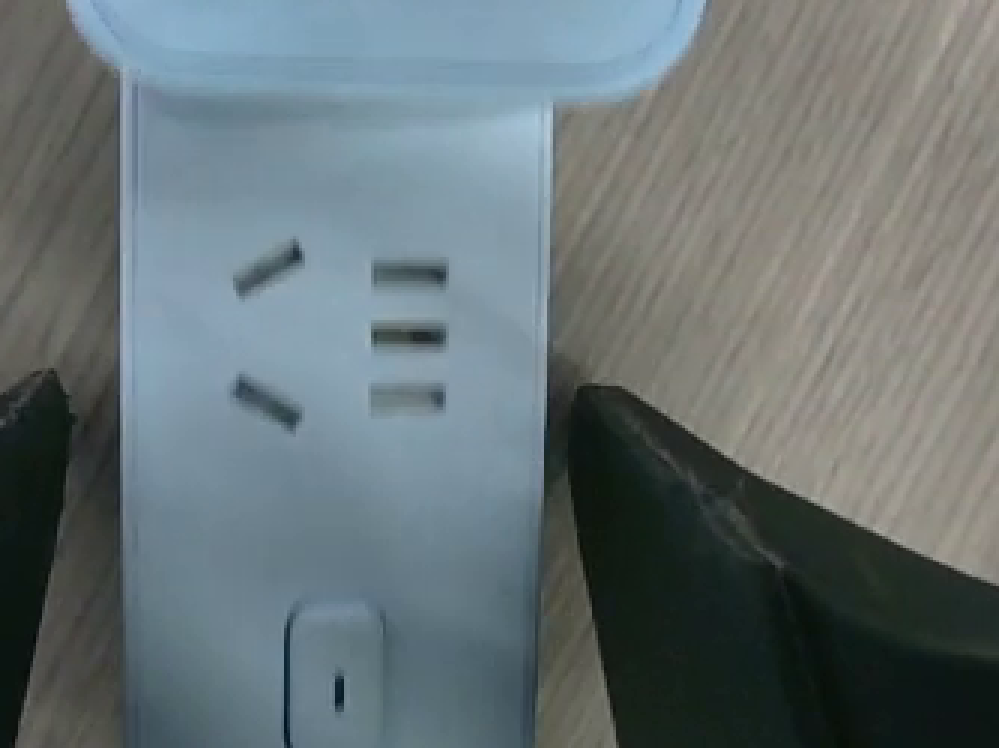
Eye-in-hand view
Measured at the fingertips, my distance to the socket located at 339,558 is 0.028 metres.
